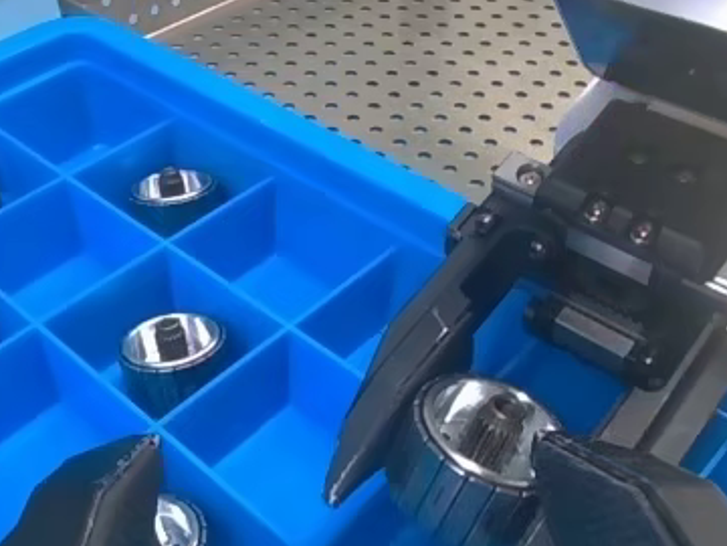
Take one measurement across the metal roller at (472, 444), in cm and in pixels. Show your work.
Real size: about 3.9 cm
Opposite edges: (442, 544), (492, 380)
Size in the image = sqrt((492 - 442)^2 + (544 - 380)^2) = 171 px
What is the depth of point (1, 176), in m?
0.323
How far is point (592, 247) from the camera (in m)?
0.166
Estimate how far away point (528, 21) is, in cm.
44.8
